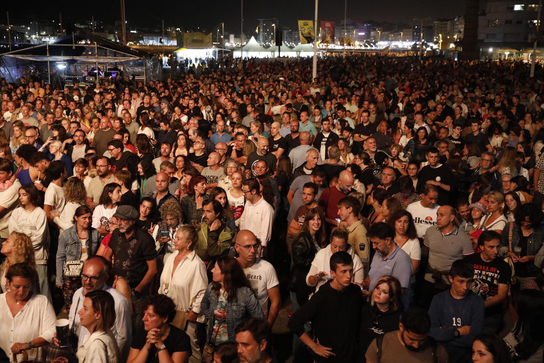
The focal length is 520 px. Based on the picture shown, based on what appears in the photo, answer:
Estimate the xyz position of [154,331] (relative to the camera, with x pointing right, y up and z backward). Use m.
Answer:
(-0.87, -1.10, -3.82)

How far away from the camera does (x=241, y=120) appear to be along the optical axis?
12961 mm

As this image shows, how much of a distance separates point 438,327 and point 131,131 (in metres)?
8.75

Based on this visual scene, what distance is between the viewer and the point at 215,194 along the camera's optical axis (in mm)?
6113

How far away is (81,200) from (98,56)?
20.4 metres

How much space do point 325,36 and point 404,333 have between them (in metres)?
37.9

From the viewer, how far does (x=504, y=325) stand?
6105mm

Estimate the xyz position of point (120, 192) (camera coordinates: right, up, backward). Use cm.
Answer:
(-190, -13, -648)

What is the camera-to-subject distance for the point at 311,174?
732 cm

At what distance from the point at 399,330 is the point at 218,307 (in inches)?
60.3

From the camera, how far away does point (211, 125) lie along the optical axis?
12.9 metres

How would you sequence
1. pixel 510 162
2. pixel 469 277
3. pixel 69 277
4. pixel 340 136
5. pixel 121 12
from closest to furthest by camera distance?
pixel 469 277 → pixel 69 277 → pixel 510 162 → pixel 340 136 → pixel 121 12

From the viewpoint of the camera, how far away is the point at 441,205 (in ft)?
24.2

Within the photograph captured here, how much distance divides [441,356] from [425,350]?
14 cm

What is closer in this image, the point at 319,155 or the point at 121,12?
the point at 319,155

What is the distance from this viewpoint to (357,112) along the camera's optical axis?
1473 cm

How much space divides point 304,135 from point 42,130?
6324 millimetres

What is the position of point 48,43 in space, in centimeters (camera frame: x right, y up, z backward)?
(-1053, 652, -2436)

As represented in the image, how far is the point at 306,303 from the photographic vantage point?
4.27 m

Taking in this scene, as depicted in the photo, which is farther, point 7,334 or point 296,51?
point 296,51

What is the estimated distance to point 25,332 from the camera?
4.31 meters

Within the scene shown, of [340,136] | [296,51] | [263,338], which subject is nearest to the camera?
[263,338]
